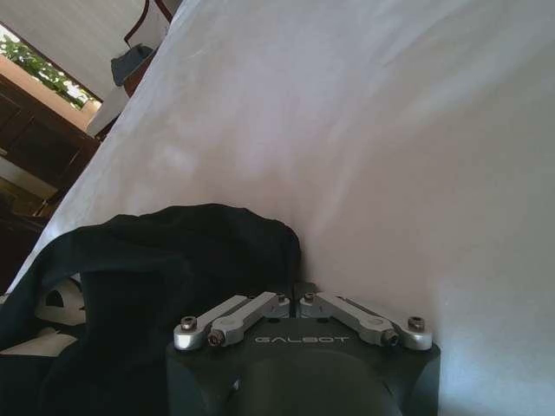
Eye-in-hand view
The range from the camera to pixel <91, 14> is 323.0 cm.
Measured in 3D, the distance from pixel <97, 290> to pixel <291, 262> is 11.9 cm.
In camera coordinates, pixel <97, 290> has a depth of 20.4 cm.
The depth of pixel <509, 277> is 11.7 cm.
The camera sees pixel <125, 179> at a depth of 43.1 cm.
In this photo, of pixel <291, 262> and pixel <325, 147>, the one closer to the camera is pixel <291, 262>.
